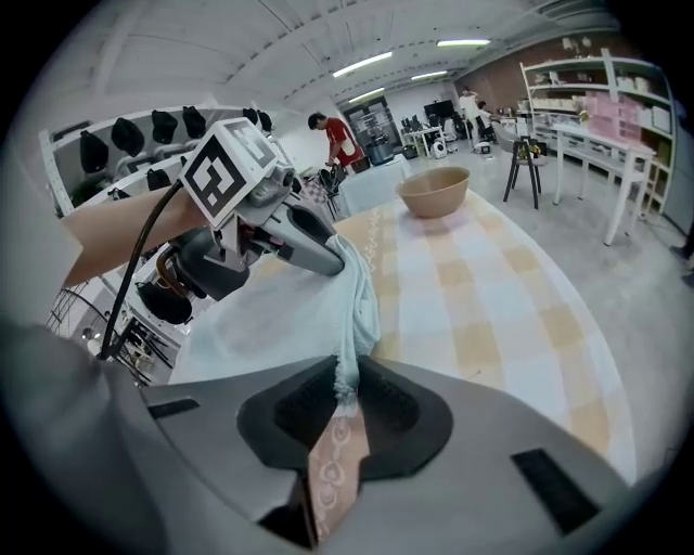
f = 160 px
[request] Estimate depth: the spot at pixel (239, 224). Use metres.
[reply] 0.126
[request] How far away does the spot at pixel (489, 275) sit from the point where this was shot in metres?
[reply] 0.123
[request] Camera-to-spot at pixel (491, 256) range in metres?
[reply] 0.135
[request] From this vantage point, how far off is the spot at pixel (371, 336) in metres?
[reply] 0.130
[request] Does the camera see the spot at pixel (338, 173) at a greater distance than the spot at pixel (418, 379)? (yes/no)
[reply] Yes.
